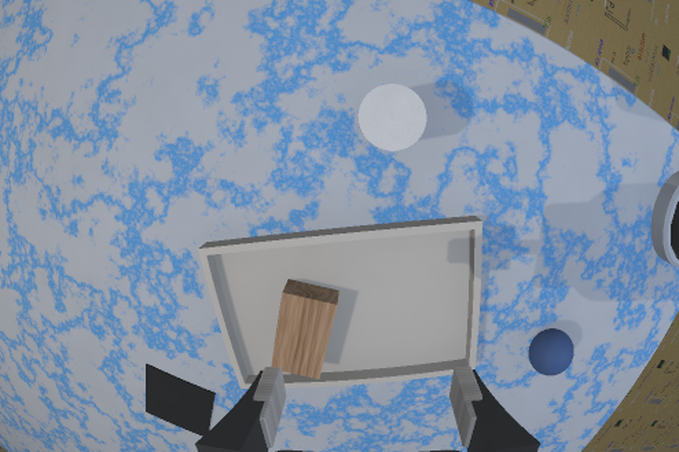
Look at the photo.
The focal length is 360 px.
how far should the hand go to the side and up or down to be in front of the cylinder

Right by 0.5 inches, up by 3.6 inches.

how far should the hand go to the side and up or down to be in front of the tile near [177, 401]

Left by 7.3 inches, down by 6.2 inches.

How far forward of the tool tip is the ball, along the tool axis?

4.1 inches.

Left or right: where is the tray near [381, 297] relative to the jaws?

Right.

